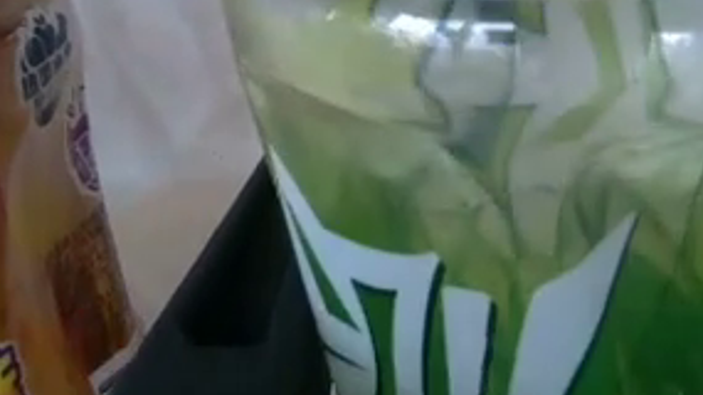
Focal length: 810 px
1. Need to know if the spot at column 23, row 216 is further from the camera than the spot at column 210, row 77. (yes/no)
no
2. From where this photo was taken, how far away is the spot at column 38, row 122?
Its depth is about 13.2 cm.
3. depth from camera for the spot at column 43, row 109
I'd say 13.3 cm.
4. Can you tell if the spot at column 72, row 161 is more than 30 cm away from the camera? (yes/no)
no
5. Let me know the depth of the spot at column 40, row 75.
Estimated at 13.1 cm.
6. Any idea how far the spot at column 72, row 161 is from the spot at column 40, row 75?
Looks like 1.8 cm.
